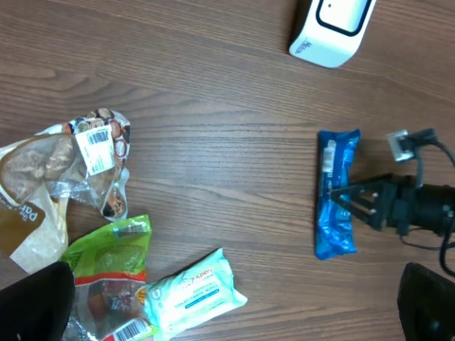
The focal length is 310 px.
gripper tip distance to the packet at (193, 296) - 34 centimetres
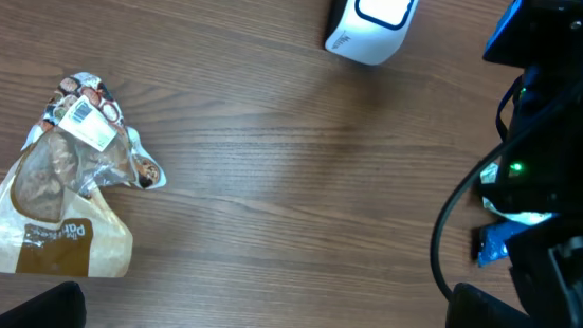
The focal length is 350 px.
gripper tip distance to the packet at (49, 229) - 33 centimetres
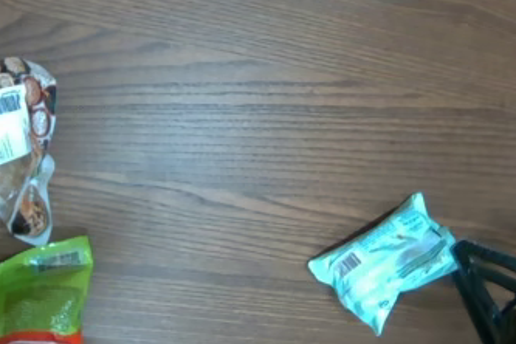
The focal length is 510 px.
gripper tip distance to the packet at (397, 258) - 41 centimetres
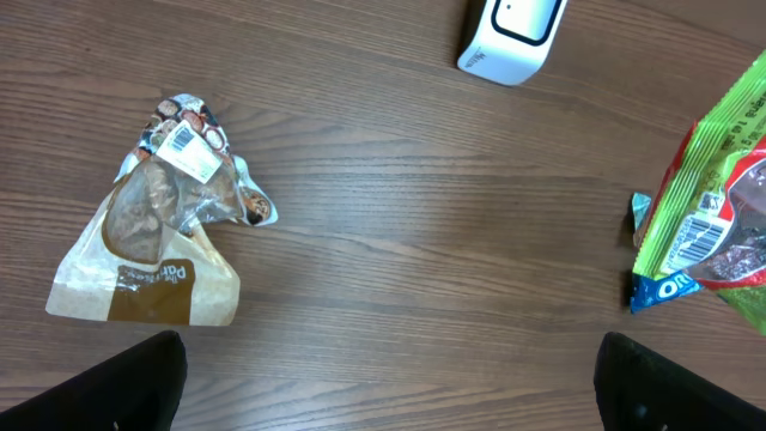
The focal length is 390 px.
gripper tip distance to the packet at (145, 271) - 33 centimetres
